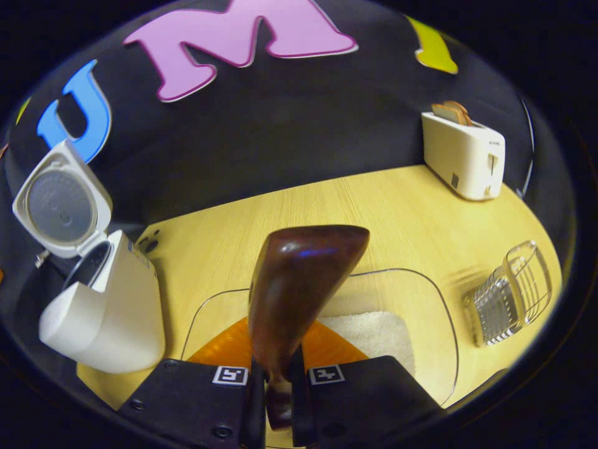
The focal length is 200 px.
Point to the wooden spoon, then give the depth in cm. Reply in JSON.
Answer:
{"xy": [299, 286], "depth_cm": 5.7}

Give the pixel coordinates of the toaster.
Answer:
[463, 156]

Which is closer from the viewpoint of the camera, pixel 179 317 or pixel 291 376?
pixel 291 376

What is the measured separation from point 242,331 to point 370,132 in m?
0.446

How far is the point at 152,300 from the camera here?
0.744ft

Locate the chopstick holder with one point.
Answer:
(512,292)

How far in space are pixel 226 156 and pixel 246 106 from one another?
0.444ft

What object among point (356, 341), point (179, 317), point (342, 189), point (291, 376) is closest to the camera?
point (291, 376)

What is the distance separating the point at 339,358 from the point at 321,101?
1.333ft

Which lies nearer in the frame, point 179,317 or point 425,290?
point 425,290

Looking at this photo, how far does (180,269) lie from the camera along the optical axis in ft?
1.210

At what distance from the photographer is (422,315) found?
0.191 m

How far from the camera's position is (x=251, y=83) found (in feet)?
0.835

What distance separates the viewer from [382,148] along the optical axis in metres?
0.406

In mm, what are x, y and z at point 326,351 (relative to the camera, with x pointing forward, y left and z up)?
(85, -17, -75)

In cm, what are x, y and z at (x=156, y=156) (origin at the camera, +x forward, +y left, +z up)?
(33.5, 30.8, 17.8)

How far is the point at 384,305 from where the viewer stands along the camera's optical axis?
221 millimetres

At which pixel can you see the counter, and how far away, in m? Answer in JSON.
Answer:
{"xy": [244, 244], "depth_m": 0.386}

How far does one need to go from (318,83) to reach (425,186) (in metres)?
0.330

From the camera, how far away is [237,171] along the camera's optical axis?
42.7cm

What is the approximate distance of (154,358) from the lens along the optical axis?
0.520 feet
